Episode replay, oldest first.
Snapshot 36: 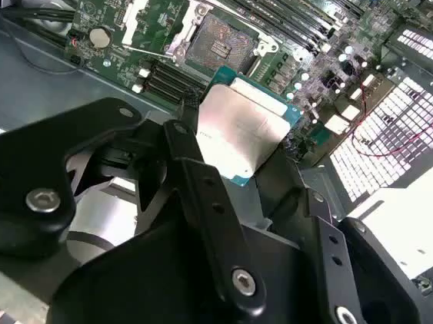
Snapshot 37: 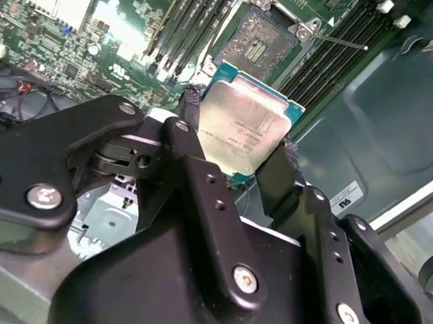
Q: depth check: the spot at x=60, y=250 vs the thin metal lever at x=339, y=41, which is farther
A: The thin metal lever at x=339, y=41
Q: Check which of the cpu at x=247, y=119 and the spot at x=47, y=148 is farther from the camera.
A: The cpu at x=247, y=119
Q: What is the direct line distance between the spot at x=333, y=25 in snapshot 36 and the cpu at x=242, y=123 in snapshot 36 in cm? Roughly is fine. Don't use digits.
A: Twenty centimetres
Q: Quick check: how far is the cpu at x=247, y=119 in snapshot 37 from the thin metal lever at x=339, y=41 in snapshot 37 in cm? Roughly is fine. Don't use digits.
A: Seventeen centimetres
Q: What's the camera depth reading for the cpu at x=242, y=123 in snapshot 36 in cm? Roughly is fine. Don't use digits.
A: Fourteen centimetres
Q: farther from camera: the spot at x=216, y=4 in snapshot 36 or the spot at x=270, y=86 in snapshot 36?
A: The spot at x=270, y=86 in snapshot 36
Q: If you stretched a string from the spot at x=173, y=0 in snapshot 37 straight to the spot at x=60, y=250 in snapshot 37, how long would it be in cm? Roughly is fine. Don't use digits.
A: Twenty-four centimetres
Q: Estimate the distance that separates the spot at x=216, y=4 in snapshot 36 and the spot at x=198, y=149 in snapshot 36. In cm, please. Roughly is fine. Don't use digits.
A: Twenty-three centimetres
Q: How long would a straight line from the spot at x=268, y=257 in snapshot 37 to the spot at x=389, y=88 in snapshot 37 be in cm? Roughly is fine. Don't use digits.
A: Twenty-two centimetres
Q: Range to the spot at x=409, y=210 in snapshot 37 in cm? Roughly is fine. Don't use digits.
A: Seventeen centimetres
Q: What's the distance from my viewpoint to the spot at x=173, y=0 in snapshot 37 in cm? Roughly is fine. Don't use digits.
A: Twenty-four centimetres
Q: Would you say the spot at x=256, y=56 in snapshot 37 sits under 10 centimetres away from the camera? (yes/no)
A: No
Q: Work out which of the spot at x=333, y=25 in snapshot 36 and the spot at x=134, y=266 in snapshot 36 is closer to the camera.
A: The spot at x=134, y=266 in snapshot 36
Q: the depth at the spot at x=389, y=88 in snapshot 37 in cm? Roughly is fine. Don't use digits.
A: Twenty-four centimetres
